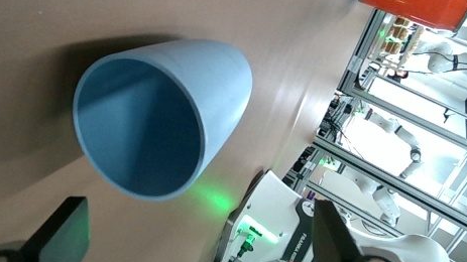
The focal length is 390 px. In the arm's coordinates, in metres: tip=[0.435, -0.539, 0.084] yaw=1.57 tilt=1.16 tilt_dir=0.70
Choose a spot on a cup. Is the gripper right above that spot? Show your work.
Cup: at (192, 95)
Where the gripper would land: (52, 121)
Gap right in the image: about 0.042 m
Gap up in the image: about 0.019 m
Image right, in the arm's axes = (cos(yaw), sin(yaw)) = (cos(1.57), sin(1.57)) = (0.001, 1.000)
Image up, in the arm's axes = (-sin(yaw), cos(yaw)) = (-1.000, 0.001)
Move = gap right * image right + gap up * image up = 0.042 * (0.001, 1.000) + 0.019 * (-1.000, 0.001) = (-0.019, 0.042) m
Target = tip + move = (0.435, -0.539) + (-0.019, 0.042) = (0.416, -0.497) m
Length of the move = sqrt((-0.019)^2 + 0.042^2) = 0.046 m
Lined up (within 0.02 m)? 0.046 >= 0.02, so no
